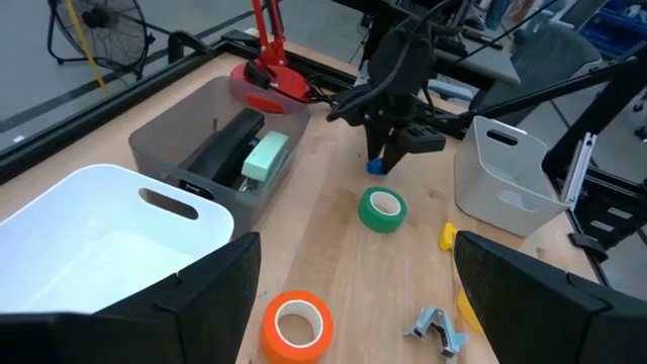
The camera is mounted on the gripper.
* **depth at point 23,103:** 1.615 metres
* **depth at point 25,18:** 2.180 metres
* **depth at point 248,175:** 0.366 metres
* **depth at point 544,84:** 1.261 metres
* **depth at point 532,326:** 0.072 metres
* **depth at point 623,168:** 2.869 metres
